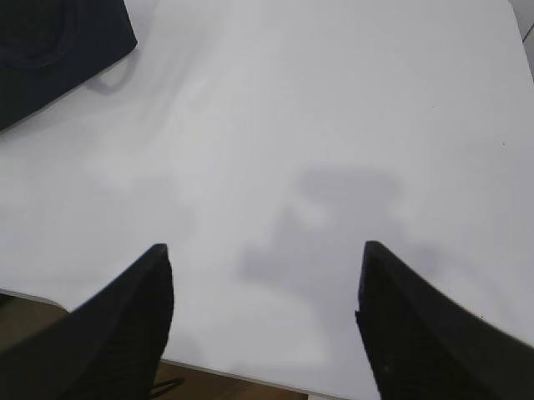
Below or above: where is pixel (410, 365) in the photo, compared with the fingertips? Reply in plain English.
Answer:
In the photo, pixel (410, 365) is below the fingertips.
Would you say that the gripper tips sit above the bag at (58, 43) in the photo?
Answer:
No.
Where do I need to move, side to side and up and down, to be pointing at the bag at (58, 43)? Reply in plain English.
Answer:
You point straight at the bag at (58, 43) after moving 0.188 m to the left and 0.033 m up.
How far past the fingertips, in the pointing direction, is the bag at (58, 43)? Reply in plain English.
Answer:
The fingertips would draw level with the bag at (58, 43) after a forward move of 0.316 m.
